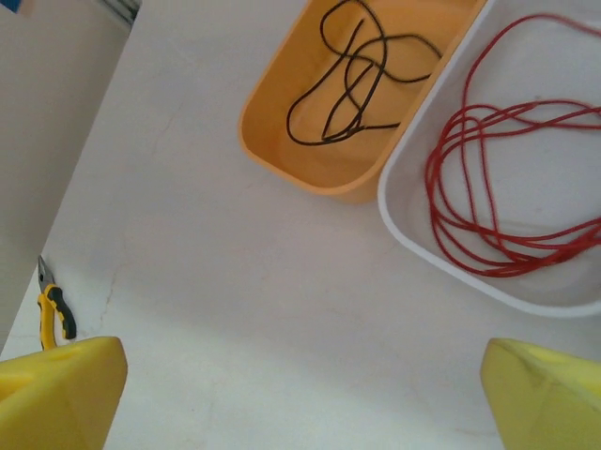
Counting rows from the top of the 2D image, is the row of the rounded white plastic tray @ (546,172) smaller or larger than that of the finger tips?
smaller
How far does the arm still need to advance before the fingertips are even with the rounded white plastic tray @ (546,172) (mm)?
201 mm
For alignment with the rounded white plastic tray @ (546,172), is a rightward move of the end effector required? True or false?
true
